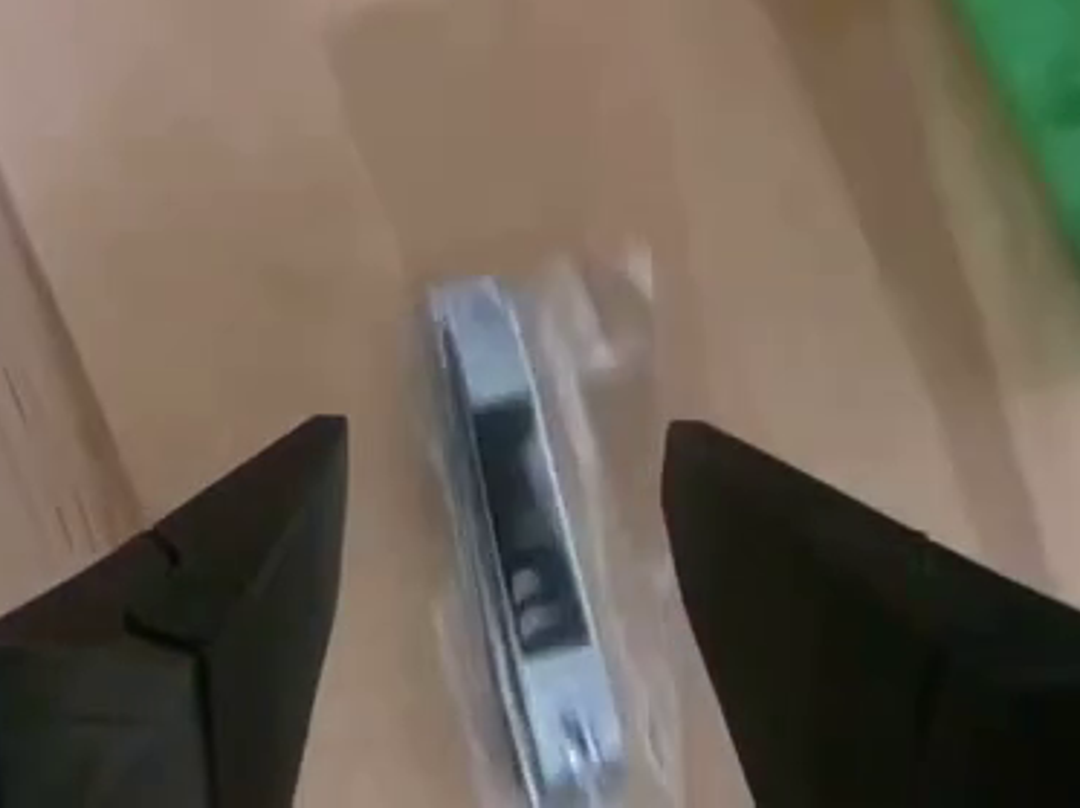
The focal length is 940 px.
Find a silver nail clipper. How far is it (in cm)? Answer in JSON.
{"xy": [554, 690], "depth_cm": 13.4}
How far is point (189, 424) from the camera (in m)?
0.131
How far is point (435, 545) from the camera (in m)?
0.140
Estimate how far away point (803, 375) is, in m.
0.155
